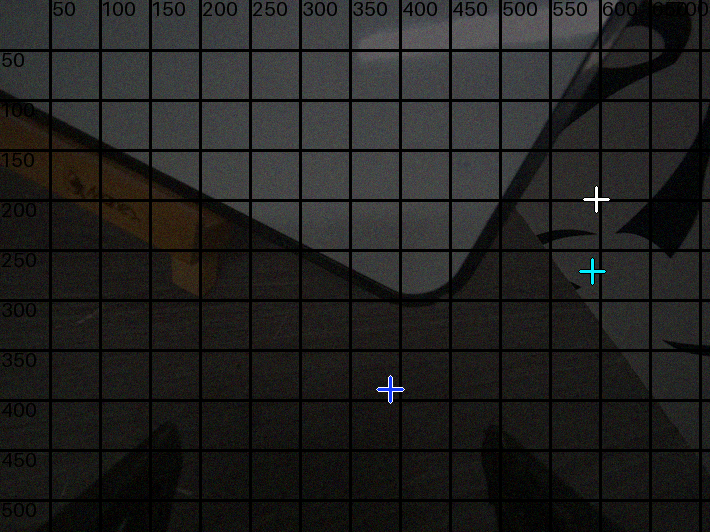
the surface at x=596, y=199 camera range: 295 mm
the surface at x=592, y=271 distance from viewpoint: 298 mm
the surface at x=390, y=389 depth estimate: 157 mm
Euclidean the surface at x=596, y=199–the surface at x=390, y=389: 279 mm
